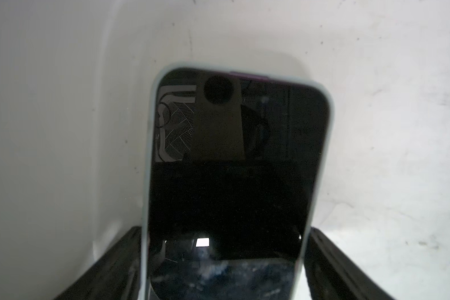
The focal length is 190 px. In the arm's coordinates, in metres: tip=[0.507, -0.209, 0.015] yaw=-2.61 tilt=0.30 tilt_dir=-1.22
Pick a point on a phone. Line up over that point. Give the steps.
Phone: at (226, 263)
Where the gripper would land: (225, 239)
Gap right in the image ≈ 0.000 m
Gap up in the image ≈ 0.000 m
Image right, in the arm's axes = (cos(yaw), sin(yaw)) = (cos(-2.61), sin(-2.61)) = (-0.862, -0.507)
Image up, in the arm's axes = (-sin(yaw), cos(yaw)) = (0.507, -0.862)
Move = gap right × image right + gap up × image up = 0.000 × (-0.862, -0.507) + 0.000 × (0.507, -0.862) = (0.000, 0.000) m
New position = tip + move = (0.507, -0.209) + (0.000, 0.000) = (0.507, -0.209) m
Distance to move = √(0.000² + 0.000²) = 0.000 m
Lined up already (within 0.02 m)? 0.000 < 0.02, so yes
